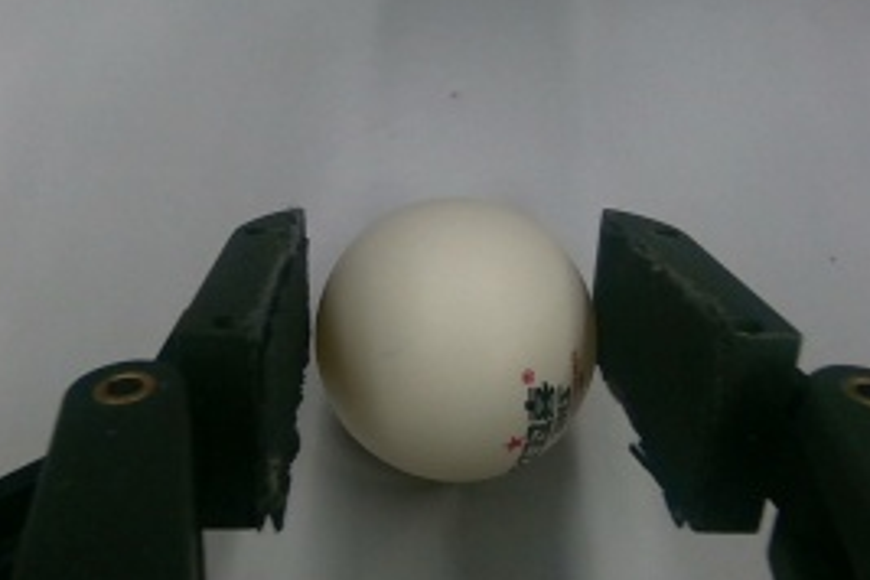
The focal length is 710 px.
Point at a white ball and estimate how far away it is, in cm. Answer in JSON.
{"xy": [454, 307], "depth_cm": 7.7}
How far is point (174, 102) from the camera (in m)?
0.15
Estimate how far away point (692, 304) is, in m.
0.07
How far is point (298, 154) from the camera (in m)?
0.15
